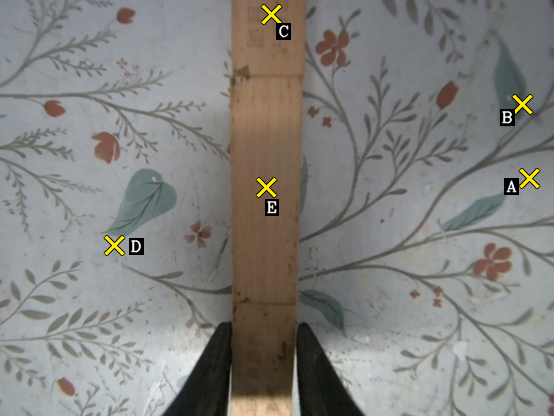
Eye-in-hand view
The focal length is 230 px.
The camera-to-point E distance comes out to 8.2 centimetres.
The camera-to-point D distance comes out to 9.8 centimetres.
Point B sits 9.6 centimetres from the camera.
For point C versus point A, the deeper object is point A.
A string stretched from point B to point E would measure 10.6 centimetres.
